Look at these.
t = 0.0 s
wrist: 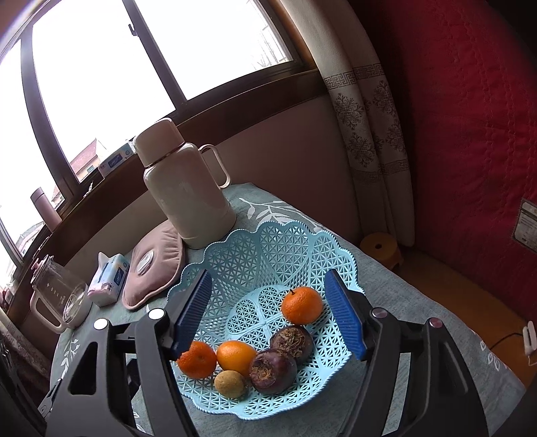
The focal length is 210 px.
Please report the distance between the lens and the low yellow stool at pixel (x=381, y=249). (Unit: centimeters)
85.7 centimeters
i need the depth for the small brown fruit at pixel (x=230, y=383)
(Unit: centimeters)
12.4 centimeters
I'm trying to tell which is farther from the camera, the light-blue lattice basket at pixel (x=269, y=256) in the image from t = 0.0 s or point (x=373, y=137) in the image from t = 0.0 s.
point (x=373, y=137) in the image from t = 0.0 s
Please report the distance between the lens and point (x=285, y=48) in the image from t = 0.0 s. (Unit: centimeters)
64.3 centimeters
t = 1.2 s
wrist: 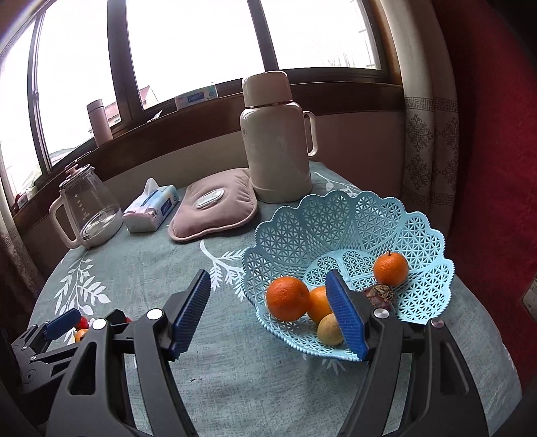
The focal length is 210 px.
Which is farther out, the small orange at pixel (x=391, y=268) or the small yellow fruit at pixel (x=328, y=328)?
the small orange
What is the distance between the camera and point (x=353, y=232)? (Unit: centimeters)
25.6 centimeters
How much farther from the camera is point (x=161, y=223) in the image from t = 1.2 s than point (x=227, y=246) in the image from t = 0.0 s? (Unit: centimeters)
14.7 centimeters
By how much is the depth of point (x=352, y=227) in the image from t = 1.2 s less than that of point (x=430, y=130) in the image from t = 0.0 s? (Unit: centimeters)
28.9 centimeters
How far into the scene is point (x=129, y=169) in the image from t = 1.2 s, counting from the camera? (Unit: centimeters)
53.5 centimeters
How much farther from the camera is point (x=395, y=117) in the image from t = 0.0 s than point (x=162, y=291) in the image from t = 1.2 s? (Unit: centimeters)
34.9 centimeters
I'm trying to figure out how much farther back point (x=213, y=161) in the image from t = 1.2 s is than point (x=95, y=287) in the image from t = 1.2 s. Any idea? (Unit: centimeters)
32.9 centimeters
